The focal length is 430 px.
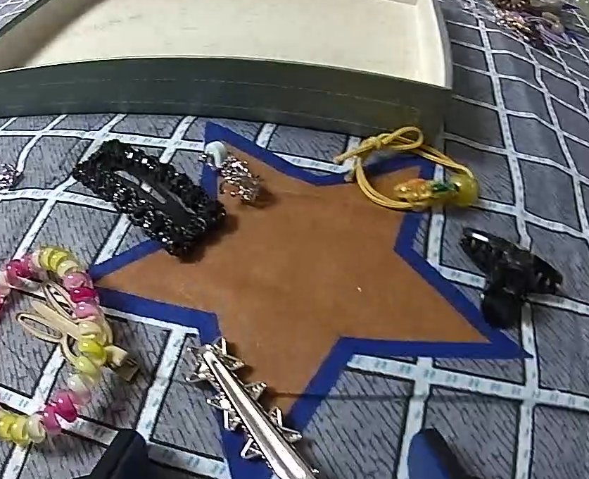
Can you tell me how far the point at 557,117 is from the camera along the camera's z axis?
23.2 centimetres

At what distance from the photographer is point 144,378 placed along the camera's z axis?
4.89 inches

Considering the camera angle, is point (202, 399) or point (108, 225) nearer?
point (202, 399)

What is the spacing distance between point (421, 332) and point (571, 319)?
67mm

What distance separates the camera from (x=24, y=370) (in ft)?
0.402

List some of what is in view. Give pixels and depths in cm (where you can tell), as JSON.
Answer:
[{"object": "yellow cord tie", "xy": [412, 177]}, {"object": "black beaded clip", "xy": [148, 198], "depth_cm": 16.3}, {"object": "long silver star-studded hair clip", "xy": [260, 427], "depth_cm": 11.0}]

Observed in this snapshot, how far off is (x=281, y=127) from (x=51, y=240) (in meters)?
0.113

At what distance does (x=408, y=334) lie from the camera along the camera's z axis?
0.137 m

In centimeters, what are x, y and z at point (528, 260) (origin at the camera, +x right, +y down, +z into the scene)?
(8.4, 0.4, 13.9)

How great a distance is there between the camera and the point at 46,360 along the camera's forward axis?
0.413 feet

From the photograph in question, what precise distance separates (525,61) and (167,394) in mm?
319

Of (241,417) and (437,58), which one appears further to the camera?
(437,58)

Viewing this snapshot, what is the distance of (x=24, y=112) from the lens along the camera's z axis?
0.213m

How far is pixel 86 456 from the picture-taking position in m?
0.107

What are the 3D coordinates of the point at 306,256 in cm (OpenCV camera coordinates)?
(0.4, 0.6, 15.4)

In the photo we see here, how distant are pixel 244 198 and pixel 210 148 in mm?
29

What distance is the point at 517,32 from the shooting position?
0.319 metres
